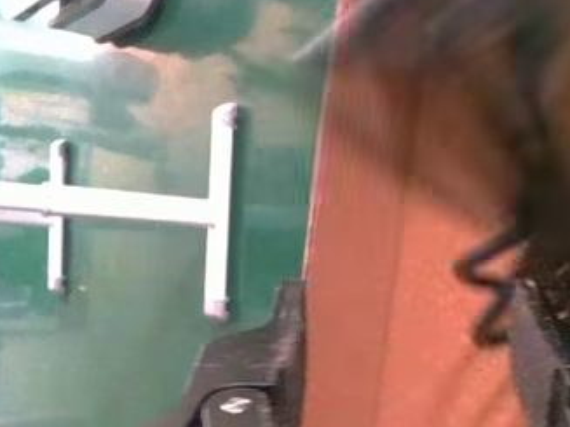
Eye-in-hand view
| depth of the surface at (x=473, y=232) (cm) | 31.4 |
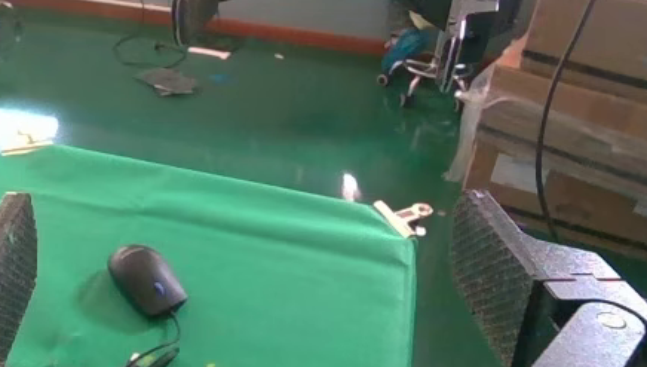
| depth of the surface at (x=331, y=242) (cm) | 79.1 |
